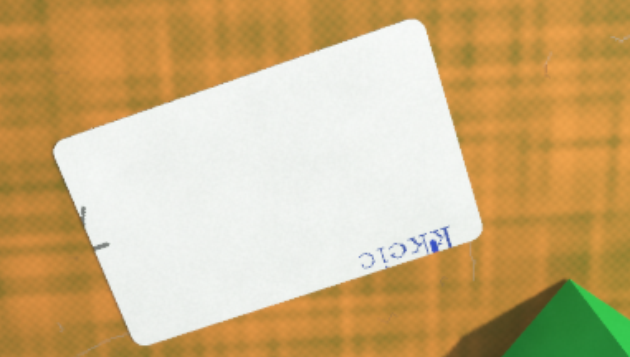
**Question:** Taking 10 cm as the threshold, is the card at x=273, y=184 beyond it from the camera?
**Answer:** Yep

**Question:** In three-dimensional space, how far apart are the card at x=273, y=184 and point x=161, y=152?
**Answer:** 2.6 cm

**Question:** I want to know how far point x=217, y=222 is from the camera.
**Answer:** 24.2 cm

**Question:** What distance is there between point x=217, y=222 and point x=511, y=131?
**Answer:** 6.9 cm

